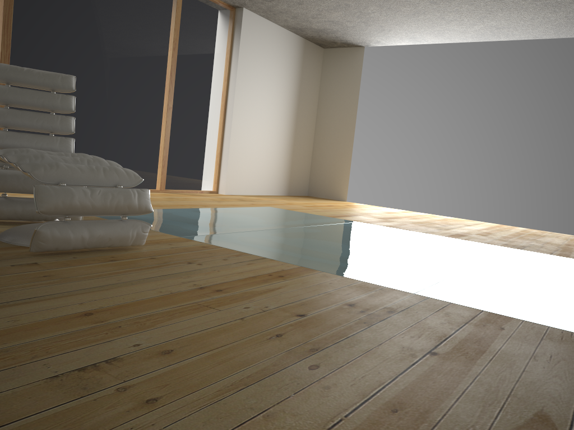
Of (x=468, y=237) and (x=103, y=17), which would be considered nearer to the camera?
(x=468, y=237)

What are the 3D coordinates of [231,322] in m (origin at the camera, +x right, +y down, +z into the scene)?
(-0.17, 0.38, 1.53)

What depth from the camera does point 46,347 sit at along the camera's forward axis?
1.20 m

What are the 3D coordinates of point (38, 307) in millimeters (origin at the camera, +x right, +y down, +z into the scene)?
(-737, 318, 1476)

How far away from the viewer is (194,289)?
6.06 feet

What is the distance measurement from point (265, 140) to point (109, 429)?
254 inches

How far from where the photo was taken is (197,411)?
976mm

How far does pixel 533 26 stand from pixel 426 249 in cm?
393

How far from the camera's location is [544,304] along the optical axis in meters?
2.23

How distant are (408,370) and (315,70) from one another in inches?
284

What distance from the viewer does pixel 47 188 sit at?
6.86 feet

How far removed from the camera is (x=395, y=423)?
1.01 m

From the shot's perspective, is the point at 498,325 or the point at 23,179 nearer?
the point at 498,325

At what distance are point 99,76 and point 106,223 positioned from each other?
126 inches

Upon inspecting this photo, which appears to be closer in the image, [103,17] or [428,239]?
[428,239]

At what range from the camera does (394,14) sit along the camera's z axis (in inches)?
238

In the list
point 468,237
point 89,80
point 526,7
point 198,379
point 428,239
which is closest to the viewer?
point 198,379

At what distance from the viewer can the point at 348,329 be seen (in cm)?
158

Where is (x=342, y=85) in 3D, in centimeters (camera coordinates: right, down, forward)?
(89, -185, 800)

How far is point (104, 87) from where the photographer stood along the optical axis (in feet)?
16.7

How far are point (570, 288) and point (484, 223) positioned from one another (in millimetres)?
3974

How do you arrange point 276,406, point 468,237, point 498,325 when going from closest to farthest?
point 276,406 → point 498,325 → point 468,237

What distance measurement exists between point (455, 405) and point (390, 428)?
8.6 inches
